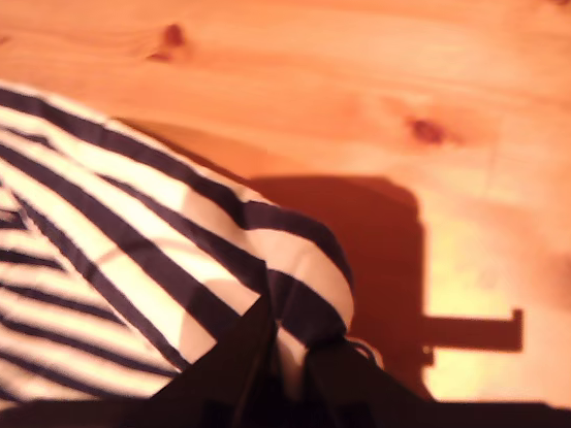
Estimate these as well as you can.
What depth does the camera see the t-shirt at (92,247) at in centimetres? Number only. -> 25
What is the depth value of the surface at (295,167) in centimetres? Number only. -> 26
What's the range from the camera to the surface at (264,126) in centimetres? Number only. -> 27
How far does the surface at (0,335) lie from the point of view of this shot in centimetres? Number only. -> 27
Work out how far the surface at (295,28) is from the camera's viewpoint. (in centimetres) Number only. -> 28
Estimate depth: the surface at (444,325). (in centimetres) Number only. -> 24
Guess how far the surface at (218,103) is from the lens. (in centimetres) Number only. -> 28
how far is the surface at (218,103) from the t-shirt at (92,247) in real life
(in centimetres) Number only. -> 11
